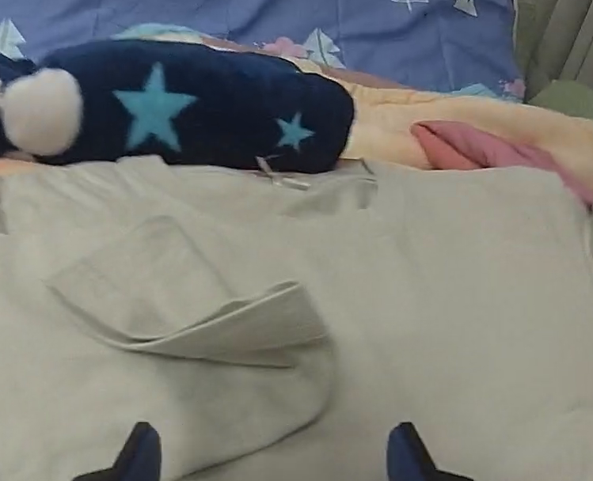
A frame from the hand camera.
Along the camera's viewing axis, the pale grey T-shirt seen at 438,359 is 219 mm out.
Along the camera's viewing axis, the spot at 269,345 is 190 mm out.
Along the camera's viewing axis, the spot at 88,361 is 168 mm out.
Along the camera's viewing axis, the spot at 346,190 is 312 mm out.
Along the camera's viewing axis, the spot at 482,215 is 338 mm out.
